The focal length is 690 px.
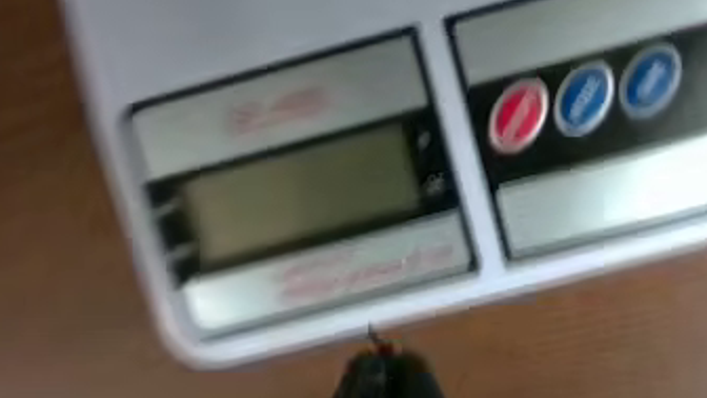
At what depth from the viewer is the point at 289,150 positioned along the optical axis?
0.152 meters

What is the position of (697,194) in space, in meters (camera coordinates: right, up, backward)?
(0.075, 0.001, -0.144)

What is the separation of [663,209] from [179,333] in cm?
11.3

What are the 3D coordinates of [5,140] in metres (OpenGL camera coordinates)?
(-0.089, 0.016, -0.181)

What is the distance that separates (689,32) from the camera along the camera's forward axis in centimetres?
13.8

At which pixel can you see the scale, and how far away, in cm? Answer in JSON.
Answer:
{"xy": [613, 177], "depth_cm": 14.5}

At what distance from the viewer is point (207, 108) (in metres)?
0.152

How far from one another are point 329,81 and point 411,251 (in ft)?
0.137

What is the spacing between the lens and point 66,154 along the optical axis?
179 mm

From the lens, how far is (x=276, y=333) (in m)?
0.161

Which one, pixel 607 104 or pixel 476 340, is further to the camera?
pixel 476 340

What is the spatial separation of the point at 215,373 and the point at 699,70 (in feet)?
0.442

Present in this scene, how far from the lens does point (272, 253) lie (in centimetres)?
15.7

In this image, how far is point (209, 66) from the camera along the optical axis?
0.150m

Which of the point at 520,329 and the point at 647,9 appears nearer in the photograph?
the point at 647,9

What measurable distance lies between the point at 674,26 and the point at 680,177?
33mm

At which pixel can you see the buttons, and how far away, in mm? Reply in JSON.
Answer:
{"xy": [586, 100], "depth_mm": 142}

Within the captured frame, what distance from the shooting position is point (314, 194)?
0.153 m

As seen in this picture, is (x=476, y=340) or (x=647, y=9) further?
(x=476, y=340)
